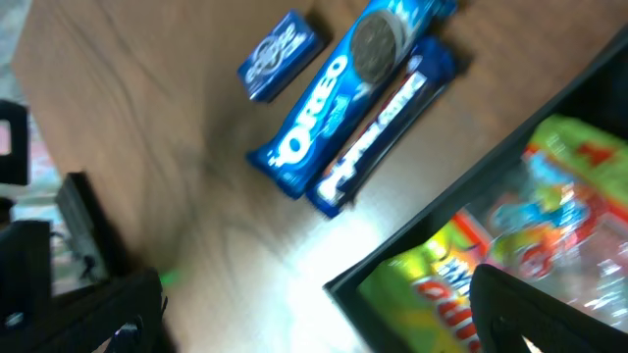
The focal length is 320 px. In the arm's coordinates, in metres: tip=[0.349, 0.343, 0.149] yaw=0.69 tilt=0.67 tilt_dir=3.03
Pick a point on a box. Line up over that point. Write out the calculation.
Box: pixel (592, 101)
Going straight down, the gripper lands at: (408, 234)
Gap right in the image ≈ 0.097 m
Gap up in the image ≈ 0.078 m
Image right, in the arm's axes = (cos(yaw), sin(yaw)) = (cos(0.69), sin(0.69)) = (0.771, 0.637)
Image up, in the arm's axes = (-sin(yaw), cos(yaw)) = (-0.637, 0.771)
Move = gap right · image right + gap up · image up = 0.097 · (0.771, 0.637) + 0.078 · (-0.637, 0.771) = (0.025, 0.122) m
New position = tip + move = (0.349, 0.343) + (0.025, 0.122) = (0.374, 0.465) m
Distance to move = √(0.025² + 0.122²) = 0.125 m
Lined up before moving (within 0.02 m)? 0.125 ≥ 0.02, so no
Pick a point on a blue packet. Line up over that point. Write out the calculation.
Blue packet: pixel (339, 97)
Going straight down, the gripper lands at: (408, 234)
Gap right in the image ≈ -0.044 m
Gap up in the image ≈ 0.094 m
Image right, in the arm's axes = (cos(yaw), sin(yaw)) = (cos(0.69), sin(0.69)) = (0.771, 0.637)
Image up, in the arm's axes = (-sin(yaw), cos(yaw)) = (-0.637, 0.771)
Move = gap right · image right + gap up · image up = -0.044 · (0.771, 0.637) + 0.094 · (-0.637, 0.771) = (-0.094, 0.044) m
New position = tip + move = (0.349, 0.343) + (-0.094, 0.044) = (0.255, 0.387) m
Distance to move = √((-0.094)² + 0.044²) = 0.104 m
Lined up before moving (within 0.02 m)? 0.104 ≥ 0.02, so no
